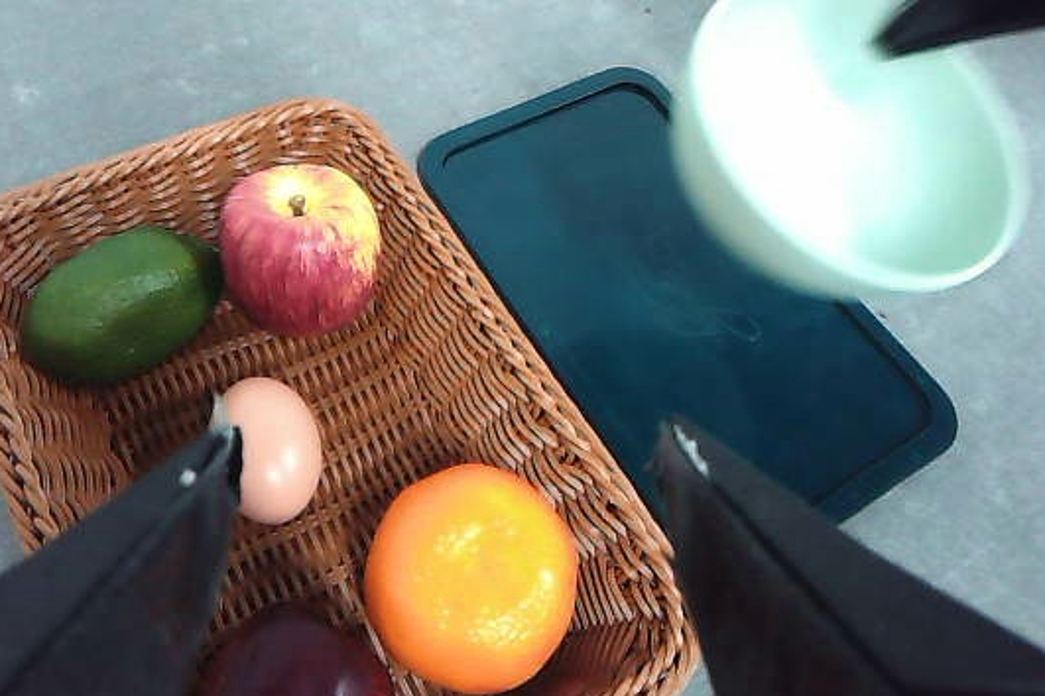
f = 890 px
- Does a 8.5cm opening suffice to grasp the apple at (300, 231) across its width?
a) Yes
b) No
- a
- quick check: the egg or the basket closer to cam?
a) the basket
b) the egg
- b
